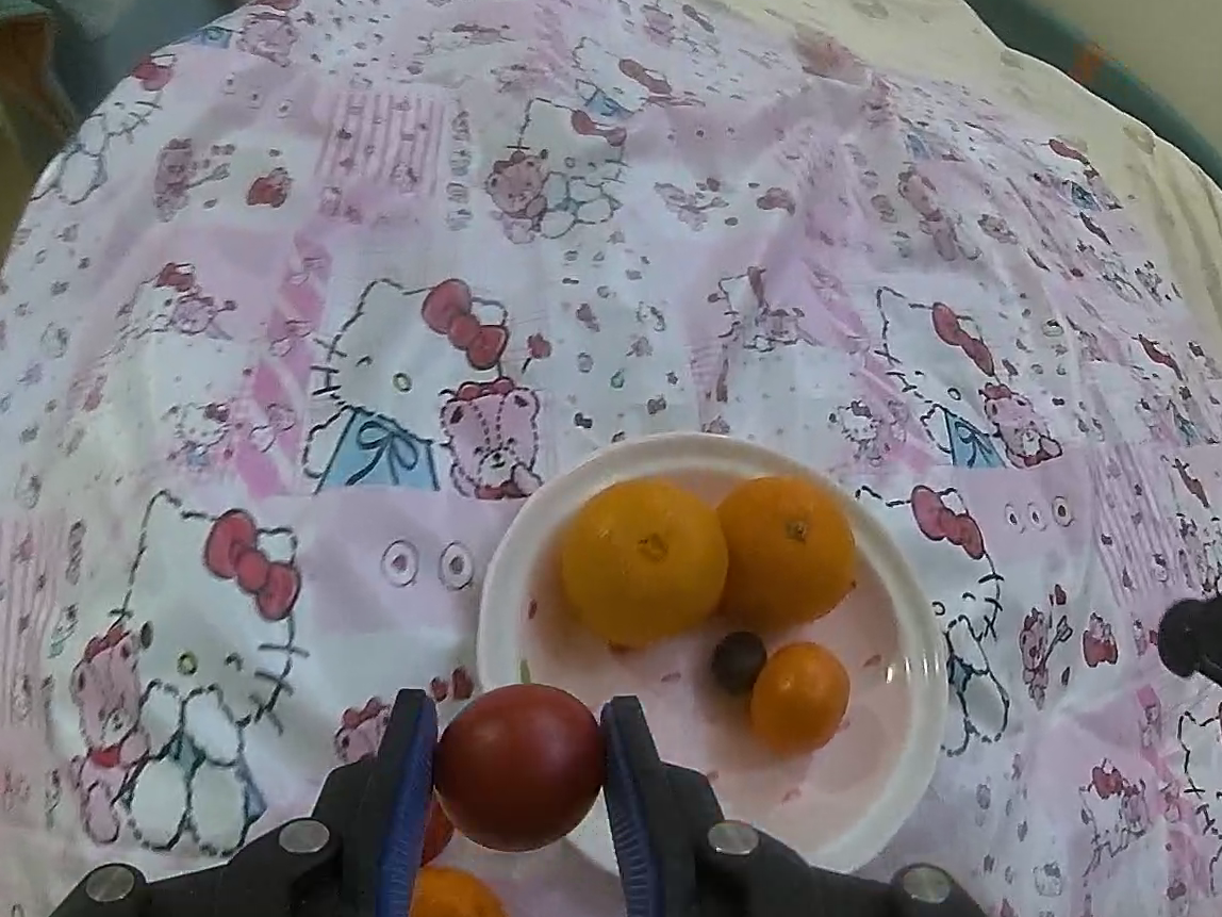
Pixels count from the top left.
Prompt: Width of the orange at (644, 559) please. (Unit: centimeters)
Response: around 6.2 cm

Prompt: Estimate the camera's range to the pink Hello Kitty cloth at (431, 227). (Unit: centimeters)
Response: around 35.1 cm

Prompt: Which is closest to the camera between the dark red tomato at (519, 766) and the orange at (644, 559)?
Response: the dark red tomato

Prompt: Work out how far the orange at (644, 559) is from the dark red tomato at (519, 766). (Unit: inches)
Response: around 5.1 in

